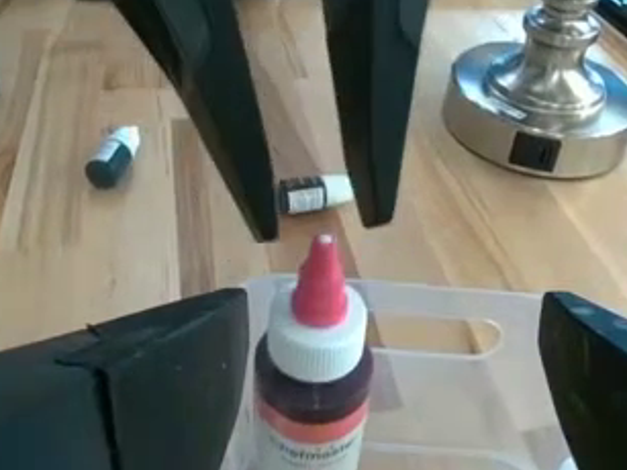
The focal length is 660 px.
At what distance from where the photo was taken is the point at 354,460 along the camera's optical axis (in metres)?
0.213

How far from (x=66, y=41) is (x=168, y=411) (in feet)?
1.571

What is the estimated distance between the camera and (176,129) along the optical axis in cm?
41.8

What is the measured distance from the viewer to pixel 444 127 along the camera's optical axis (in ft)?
1.454

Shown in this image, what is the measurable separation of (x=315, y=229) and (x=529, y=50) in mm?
183

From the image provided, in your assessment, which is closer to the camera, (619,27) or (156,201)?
(156,201)

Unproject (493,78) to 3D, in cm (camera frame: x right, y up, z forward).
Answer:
(11.7, 10.2, 42.3)

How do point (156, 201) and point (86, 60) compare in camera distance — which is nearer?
point (156, 201)

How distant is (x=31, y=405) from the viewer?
5.6 cm

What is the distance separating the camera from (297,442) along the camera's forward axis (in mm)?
194

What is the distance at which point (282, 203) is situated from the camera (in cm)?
36.2

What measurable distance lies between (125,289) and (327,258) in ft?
0.571

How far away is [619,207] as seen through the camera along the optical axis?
38.9 cm

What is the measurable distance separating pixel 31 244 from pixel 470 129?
262 mm

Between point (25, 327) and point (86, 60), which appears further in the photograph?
point (86, 60)

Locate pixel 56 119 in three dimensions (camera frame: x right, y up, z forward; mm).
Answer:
(-160, 72, 416)

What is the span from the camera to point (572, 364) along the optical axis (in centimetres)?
9.3
